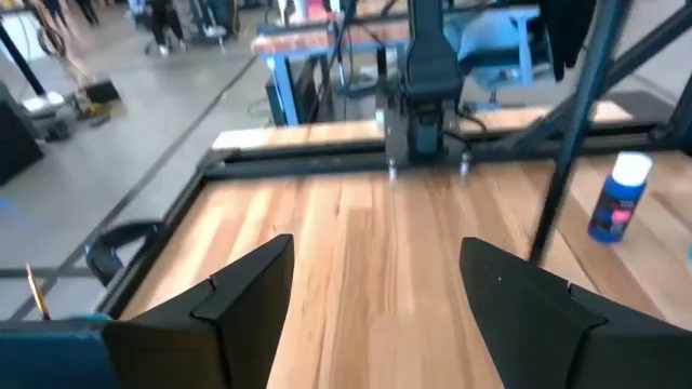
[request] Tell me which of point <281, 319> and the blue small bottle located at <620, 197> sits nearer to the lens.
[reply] Point <281, 319>.
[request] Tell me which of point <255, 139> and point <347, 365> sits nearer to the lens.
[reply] Point <347, 365>.
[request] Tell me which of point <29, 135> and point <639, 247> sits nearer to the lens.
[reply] Point <639, 247>.
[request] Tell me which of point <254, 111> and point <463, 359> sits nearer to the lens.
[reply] Point <463, 359>.
